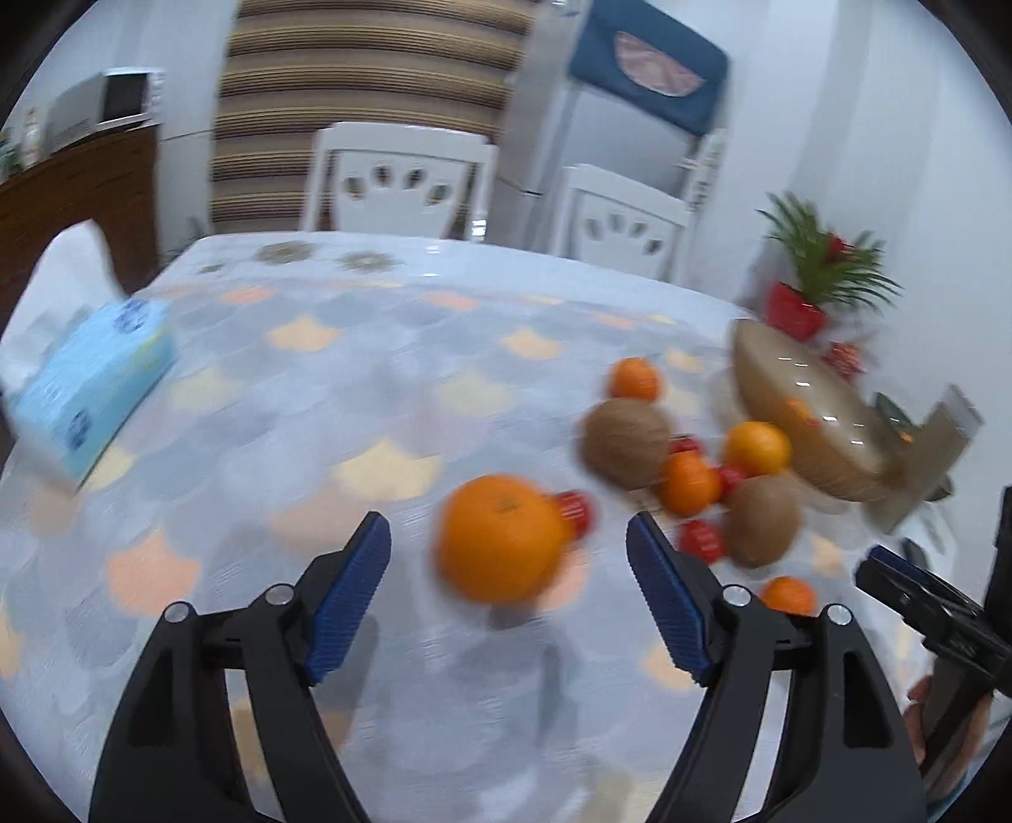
- estimated width of the orange: 2 in
- the orange camera distance: 5 in
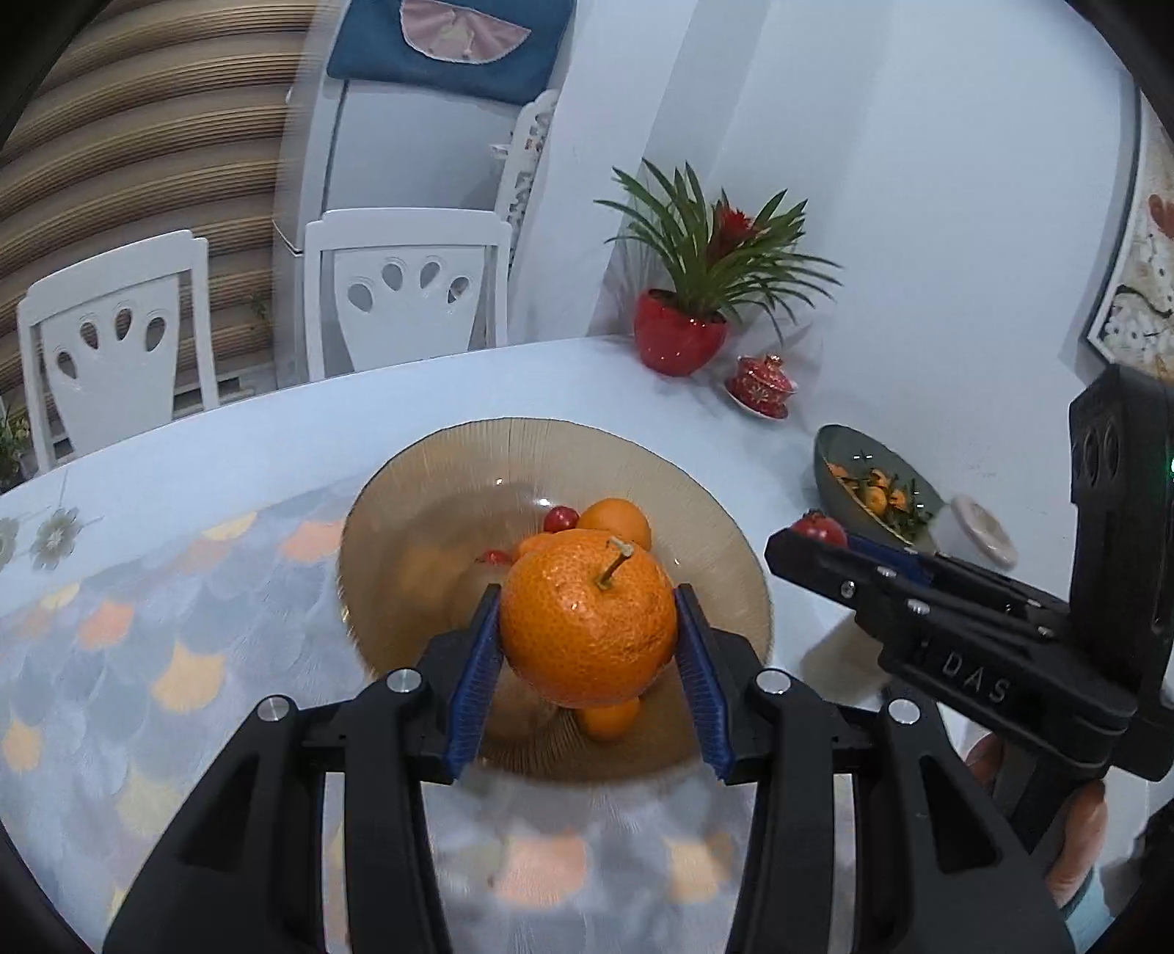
- the large stemmed orange citrus fruit camera distance: 4 in
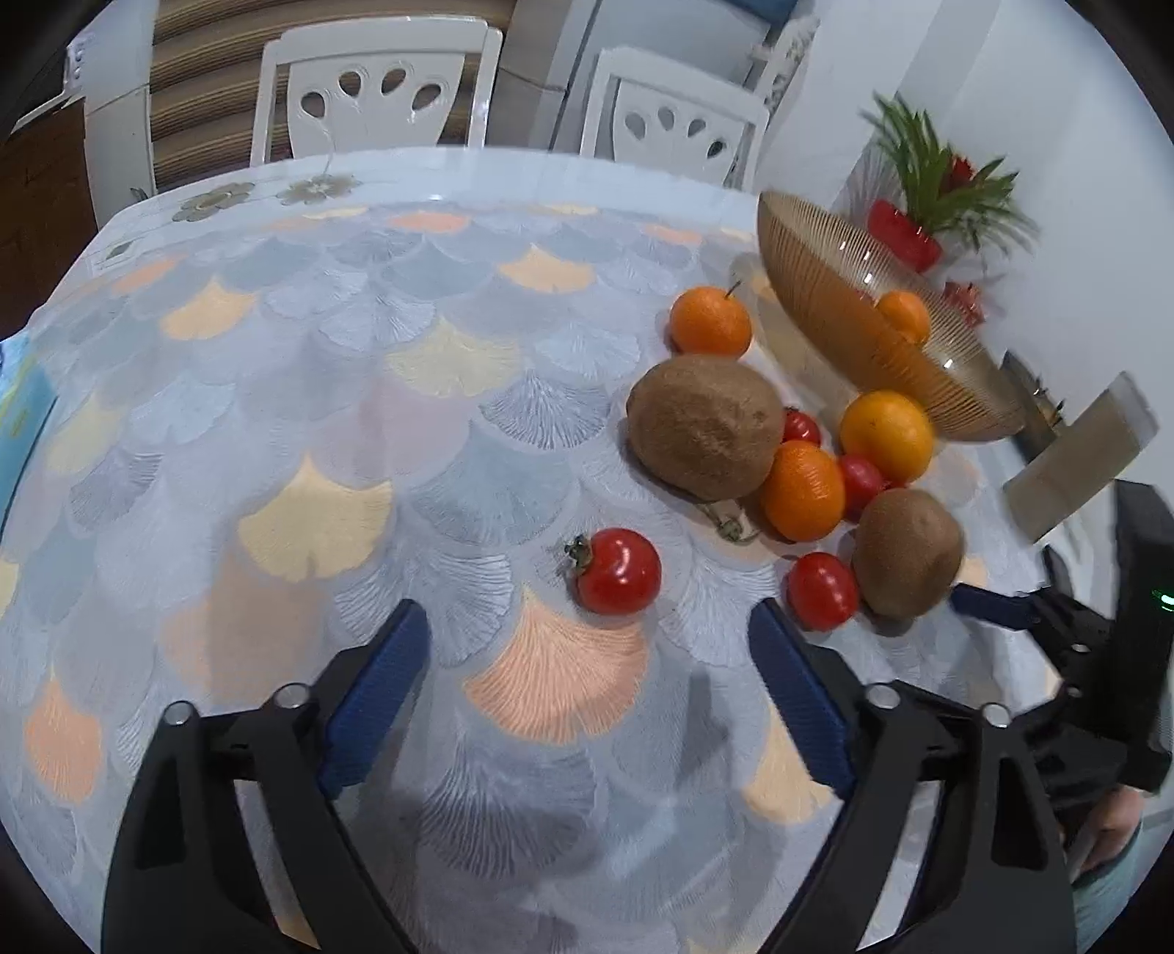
- the big kiwi camera distance: 6 in
